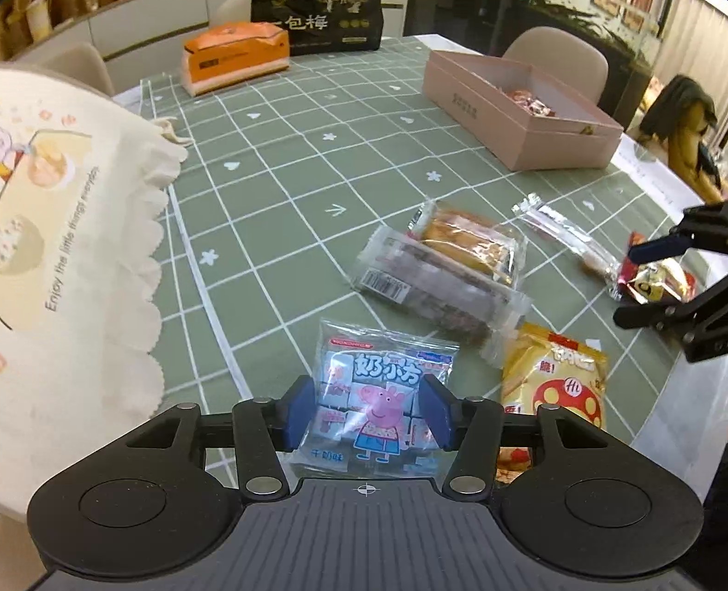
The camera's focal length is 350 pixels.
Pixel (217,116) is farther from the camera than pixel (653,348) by 13.0 centimetres.
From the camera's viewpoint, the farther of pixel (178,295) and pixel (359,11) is pixel (359,11).
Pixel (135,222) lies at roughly 21.1 centimetres from the camera.
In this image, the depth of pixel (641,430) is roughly 16.2 centimetres.
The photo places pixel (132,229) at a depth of 20.6 centimetres.
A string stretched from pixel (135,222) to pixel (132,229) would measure 0.9 centimetres.
